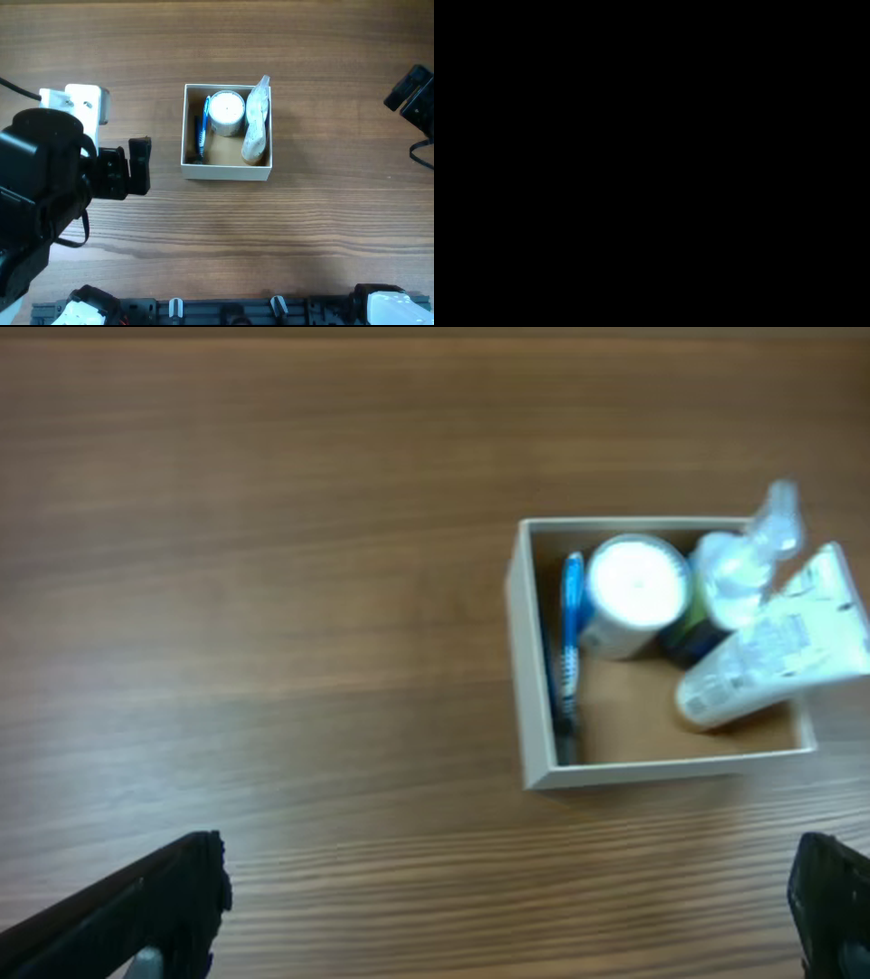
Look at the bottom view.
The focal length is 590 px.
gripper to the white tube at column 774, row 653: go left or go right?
right
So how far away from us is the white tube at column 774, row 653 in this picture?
36.5 cm
